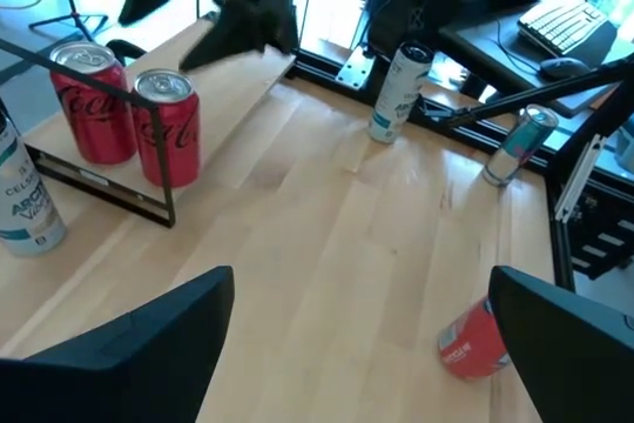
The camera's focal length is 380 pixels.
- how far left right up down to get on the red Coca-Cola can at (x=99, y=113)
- left 23.7 centimetres, up 2.2 centimetres
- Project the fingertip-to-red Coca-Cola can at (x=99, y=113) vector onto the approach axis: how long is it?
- roughly 29.5 centimetres
